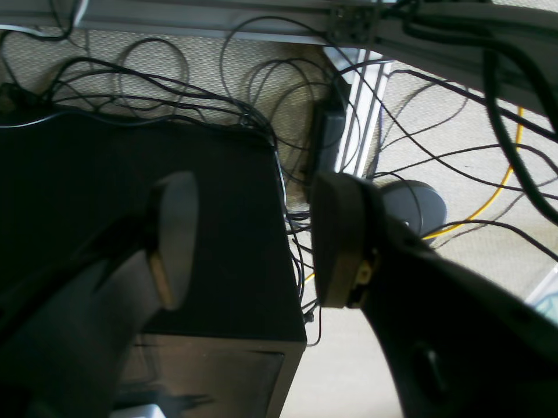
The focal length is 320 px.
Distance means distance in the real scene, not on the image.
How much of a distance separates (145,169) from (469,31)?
14.97 inches

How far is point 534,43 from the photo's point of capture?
0.23 metres

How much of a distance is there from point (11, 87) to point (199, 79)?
35.3 centimetres

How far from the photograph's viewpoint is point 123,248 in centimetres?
7.8

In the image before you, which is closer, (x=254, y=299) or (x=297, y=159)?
(x=254, y=299)

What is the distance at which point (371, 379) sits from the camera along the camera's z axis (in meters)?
1.15

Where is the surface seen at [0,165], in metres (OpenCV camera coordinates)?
(-0.356, -0.056, 0.383)

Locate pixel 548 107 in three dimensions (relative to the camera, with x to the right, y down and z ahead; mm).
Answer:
(173, -65, 211)

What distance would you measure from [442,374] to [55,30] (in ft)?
2.31

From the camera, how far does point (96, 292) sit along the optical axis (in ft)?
0.22

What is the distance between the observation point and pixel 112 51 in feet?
1.78

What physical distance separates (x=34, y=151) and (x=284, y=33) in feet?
1.38

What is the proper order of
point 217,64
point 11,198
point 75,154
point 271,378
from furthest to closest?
point 217,64, point 75,154, point 11,198, point 271,378

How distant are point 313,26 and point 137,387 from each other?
0.55m

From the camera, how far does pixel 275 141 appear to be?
2.056 ft

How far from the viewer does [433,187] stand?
0.74 m

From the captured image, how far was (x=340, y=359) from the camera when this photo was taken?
1075mm

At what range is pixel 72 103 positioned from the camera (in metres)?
0.58

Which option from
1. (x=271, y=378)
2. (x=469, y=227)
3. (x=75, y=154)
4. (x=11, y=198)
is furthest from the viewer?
(x=469, y=227)

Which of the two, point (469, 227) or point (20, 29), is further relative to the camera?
point (469, 227)

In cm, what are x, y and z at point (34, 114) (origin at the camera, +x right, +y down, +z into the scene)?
(-43.3, -16.8, 53.2)

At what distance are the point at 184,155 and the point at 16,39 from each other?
38.5 centimetres

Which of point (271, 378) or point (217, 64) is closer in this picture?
point (271, 378)
